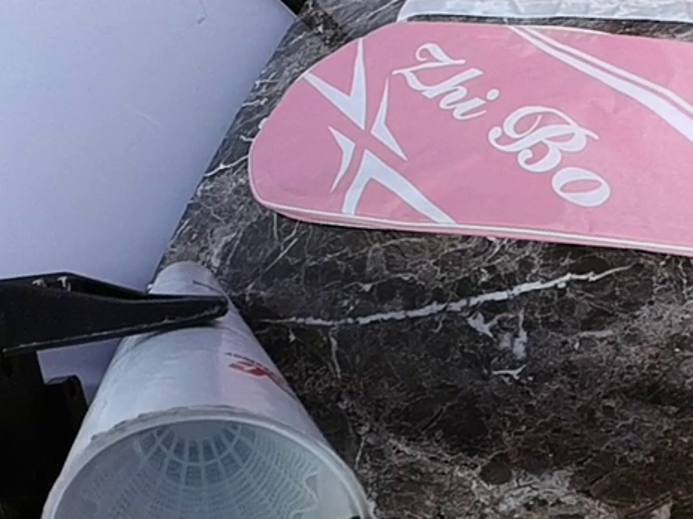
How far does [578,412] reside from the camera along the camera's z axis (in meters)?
0.215

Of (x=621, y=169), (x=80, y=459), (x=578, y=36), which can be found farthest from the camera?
(x=578, y=36)

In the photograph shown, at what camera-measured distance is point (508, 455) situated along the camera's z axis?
0.745 feet

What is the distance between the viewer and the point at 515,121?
0.319 metres

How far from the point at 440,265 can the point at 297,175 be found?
7.87 inches

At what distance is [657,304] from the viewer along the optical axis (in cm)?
21.2

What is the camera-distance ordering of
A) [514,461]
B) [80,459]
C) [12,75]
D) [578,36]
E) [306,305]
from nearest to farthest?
[80,459] < [514,461] < [578,36] < [306,305] < [12,75]

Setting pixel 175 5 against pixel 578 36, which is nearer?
pixel 578 36

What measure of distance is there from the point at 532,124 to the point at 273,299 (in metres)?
0.240

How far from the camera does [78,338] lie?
0.453 feet

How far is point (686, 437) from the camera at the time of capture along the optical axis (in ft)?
0.573

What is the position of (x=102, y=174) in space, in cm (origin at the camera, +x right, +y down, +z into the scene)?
(-31.3, -11.1, 60.4)

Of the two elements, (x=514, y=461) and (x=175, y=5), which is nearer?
(x=514, y=461)

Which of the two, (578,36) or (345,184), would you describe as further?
(345,184)

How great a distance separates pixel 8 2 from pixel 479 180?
24.12 inches

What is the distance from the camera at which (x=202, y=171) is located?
0.702 meters

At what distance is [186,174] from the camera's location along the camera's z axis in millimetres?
684

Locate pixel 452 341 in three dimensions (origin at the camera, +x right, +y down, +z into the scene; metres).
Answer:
(0.060, 0.046, 0.282)

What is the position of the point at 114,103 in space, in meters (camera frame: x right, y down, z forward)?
(-0.306, -0.206, 0.611)

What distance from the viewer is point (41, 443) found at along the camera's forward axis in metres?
0.145

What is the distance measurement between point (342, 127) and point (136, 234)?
33.3 cm

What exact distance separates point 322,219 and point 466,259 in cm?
14.3

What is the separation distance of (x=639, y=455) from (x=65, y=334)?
225 mm
